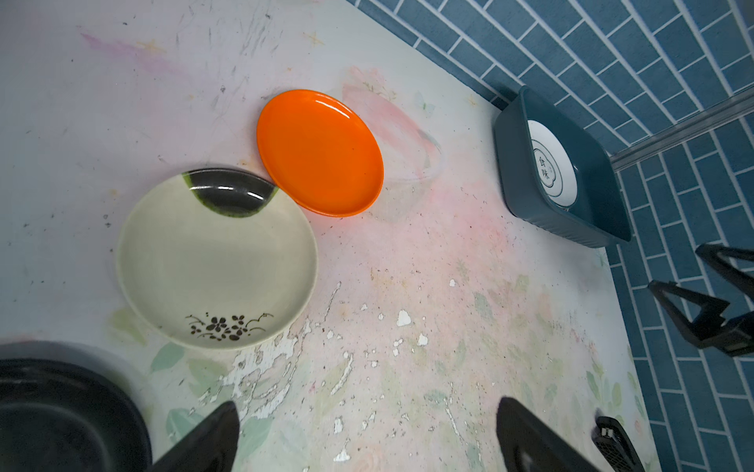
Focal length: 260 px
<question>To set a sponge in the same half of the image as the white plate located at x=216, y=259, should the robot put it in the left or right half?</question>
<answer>Left</answer>
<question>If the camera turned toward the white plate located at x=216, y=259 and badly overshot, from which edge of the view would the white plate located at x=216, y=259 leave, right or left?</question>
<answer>Right</answer>
